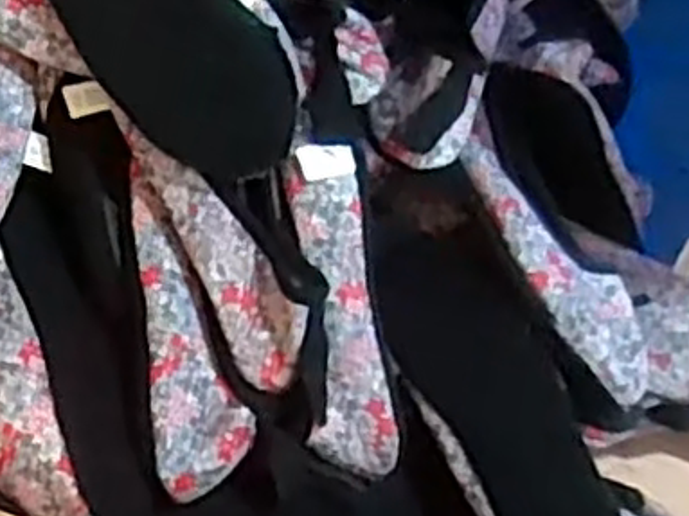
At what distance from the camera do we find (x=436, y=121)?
0.725 metres

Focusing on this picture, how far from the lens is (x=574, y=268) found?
0.764 meters

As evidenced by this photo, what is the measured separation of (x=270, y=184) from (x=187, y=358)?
0.116 metres

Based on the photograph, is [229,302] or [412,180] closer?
[229,302]

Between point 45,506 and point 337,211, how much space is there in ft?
0.790

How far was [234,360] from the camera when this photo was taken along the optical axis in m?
0.651

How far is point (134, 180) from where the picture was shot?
66.2 cm

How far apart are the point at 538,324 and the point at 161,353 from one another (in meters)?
0.241

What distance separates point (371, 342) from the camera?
2.267ft

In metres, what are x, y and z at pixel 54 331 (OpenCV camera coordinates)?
(-0.169, 0.044, 0.649)

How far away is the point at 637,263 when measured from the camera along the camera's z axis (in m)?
0.902

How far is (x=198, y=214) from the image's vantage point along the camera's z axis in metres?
0.650

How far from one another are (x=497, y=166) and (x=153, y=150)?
0.246m

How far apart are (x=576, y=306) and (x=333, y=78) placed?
0.705 ft

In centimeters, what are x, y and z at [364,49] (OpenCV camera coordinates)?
(1.1, -12.4, 68.0)

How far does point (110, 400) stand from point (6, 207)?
13.6cm

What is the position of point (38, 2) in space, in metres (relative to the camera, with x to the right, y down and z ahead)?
(-0.177, -0.149, 0.636)

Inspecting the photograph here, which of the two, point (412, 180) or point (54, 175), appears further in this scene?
point (412, 180)

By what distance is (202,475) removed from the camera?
63.9 cm

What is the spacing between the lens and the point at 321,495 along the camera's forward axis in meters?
0.697
